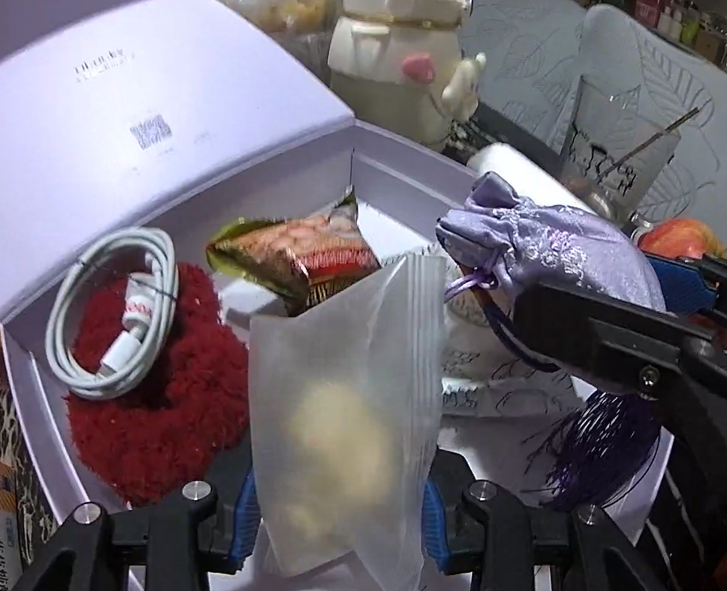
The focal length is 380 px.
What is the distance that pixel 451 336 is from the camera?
125 millimetres

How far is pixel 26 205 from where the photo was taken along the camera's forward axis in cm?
11.7

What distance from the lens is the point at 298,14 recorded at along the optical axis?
261mm

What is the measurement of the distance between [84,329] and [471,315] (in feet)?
0.456

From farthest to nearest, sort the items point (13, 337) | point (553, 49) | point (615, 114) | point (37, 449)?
point (553, 49)
point (615, 114)
point (13, 337)
point (37, 449)

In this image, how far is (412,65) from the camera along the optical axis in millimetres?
200

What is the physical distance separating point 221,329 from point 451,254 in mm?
82

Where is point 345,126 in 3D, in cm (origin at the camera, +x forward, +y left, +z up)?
(20.3, 0.9, 9.9)

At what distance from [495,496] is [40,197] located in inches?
8.20

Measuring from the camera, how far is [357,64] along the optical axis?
20.9cm

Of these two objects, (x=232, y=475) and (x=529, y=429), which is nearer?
(x=232, y=475)

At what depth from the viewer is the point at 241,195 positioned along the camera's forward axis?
0.176m

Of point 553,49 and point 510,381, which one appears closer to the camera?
point 510,381

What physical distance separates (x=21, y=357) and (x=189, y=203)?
0.102 metres

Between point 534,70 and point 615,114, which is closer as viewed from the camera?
point 615,114

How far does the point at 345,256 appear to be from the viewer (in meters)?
0.141

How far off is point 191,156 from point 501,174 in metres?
0.202

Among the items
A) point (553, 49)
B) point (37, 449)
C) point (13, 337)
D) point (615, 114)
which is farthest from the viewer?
point (553, 49)

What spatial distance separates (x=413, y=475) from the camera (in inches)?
3.16

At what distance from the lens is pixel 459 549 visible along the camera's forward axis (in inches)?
2.43

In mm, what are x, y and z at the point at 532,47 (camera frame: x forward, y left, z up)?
(536, -323, 468)

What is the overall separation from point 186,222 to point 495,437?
0.169 m

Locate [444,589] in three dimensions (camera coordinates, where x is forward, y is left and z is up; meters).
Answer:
(0.104, -0.032, -0.106)
